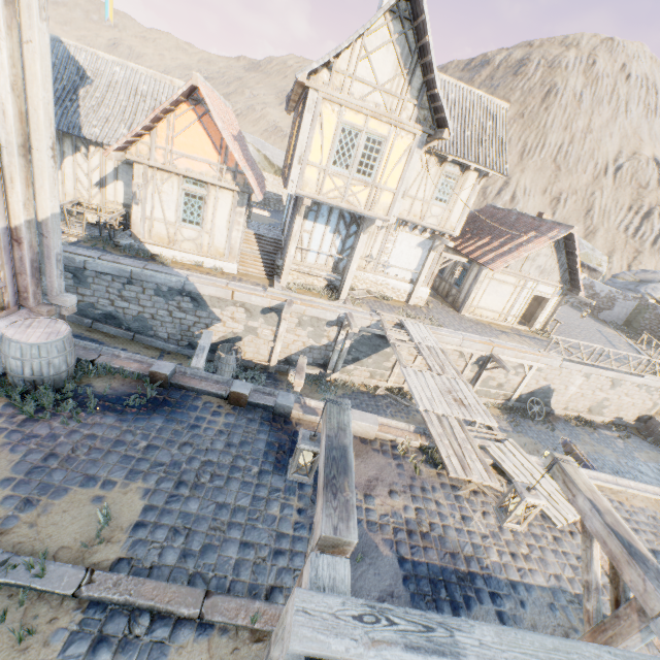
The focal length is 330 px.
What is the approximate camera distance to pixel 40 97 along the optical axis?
550 centimetres

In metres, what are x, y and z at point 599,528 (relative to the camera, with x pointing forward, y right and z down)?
(3.08, 2.52, 1.86)

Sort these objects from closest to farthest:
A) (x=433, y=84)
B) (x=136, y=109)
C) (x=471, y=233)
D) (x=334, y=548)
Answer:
(x=334, y=548) < (x=433, y=84) < (x=136, y=109) < (x=471, y=233)

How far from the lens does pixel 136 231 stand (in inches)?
510

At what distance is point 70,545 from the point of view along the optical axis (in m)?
4.21

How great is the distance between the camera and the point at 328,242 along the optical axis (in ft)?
47.4

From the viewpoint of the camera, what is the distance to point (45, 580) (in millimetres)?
3811

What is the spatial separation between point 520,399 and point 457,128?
45.5ft

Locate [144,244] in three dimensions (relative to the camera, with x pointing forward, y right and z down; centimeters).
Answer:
(1310, -735, -338)

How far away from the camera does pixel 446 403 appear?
9422 mm

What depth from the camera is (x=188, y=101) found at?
36.4 ft

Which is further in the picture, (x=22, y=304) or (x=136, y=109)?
(x=136, y=109)

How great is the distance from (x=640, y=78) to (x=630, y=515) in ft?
333

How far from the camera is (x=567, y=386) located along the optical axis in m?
17.9

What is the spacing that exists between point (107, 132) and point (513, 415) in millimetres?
22533

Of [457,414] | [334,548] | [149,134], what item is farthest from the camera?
[149,134]

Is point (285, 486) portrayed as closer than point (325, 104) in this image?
Yes

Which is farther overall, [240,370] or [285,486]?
[240,370]

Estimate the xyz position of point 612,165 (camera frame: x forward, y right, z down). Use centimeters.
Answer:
(5938, 5075, -2959)

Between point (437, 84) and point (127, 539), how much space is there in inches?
505

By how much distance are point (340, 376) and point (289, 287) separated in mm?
4706

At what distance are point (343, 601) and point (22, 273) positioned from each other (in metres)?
7.76

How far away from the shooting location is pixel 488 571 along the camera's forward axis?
18.3ft
